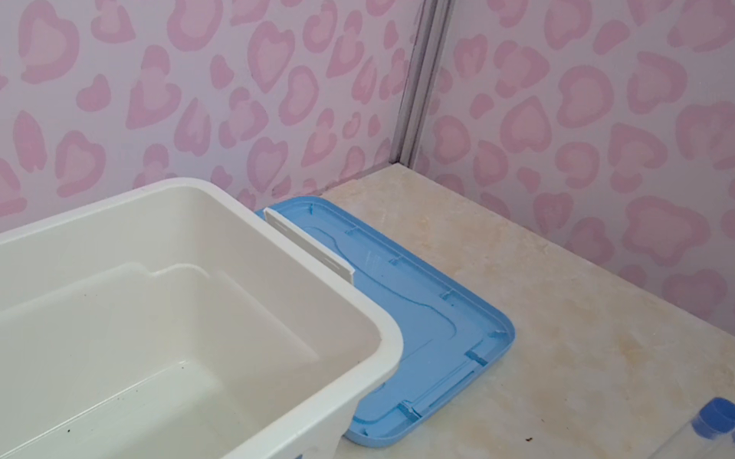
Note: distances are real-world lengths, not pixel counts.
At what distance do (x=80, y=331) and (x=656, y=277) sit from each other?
2.354 ft

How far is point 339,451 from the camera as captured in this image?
427mm

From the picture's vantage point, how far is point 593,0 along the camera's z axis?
2.433ft

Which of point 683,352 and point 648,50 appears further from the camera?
point 648,50

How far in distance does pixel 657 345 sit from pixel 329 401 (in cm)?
49.9

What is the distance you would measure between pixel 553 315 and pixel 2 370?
567 mm

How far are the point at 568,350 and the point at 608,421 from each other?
3.40 inches

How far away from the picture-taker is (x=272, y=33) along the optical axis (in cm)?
63.7

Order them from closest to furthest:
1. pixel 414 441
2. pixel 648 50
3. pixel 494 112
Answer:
1. pixel 414 441
2. pixel 648 50
3. pixel 494 112

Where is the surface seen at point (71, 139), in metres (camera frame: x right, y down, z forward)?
(-0.298, -0.086, 0.483)

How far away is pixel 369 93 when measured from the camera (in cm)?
82.7

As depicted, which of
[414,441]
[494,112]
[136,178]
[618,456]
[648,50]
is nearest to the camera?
[414,441]

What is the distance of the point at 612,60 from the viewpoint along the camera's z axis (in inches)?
29.34

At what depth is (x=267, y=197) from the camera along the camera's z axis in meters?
0.741

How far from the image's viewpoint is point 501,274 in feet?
2.256

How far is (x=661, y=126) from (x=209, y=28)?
54.3cm

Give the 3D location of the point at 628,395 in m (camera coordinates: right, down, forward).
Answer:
(0.246, 0.157, 0.559)

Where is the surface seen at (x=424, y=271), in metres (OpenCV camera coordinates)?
(0.060, 0.051, 0.641)

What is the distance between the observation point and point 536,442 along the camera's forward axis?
485 millimetres

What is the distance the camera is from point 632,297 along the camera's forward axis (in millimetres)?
700

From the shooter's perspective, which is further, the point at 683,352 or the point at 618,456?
the point at 683,352

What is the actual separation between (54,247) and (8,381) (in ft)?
0.345

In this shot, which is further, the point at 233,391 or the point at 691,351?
the point at 691,351
